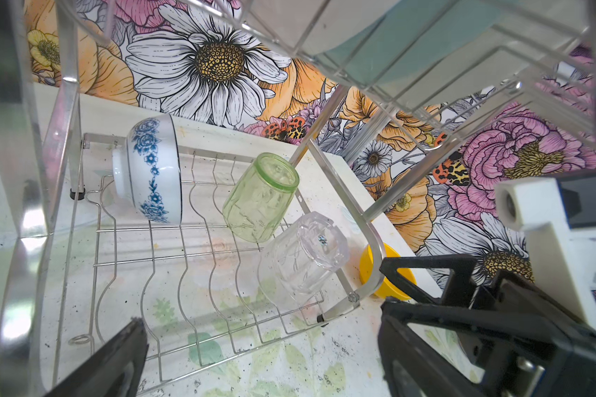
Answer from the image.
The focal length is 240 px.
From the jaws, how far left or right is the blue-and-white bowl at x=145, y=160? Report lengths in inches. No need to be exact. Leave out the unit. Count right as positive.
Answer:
-4
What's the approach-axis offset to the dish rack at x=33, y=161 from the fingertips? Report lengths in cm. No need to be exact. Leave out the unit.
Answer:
3
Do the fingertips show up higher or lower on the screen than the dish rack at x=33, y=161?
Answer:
Lower.
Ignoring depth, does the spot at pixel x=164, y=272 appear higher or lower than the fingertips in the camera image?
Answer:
Higher.
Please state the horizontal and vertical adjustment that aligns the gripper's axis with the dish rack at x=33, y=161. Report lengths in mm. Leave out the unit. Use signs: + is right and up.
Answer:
-91, 58
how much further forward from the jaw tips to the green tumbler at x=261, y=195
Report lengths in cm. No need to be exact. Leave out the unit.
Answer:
19
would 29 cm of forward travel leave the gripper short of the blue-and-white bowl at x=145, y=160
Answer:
Nope.
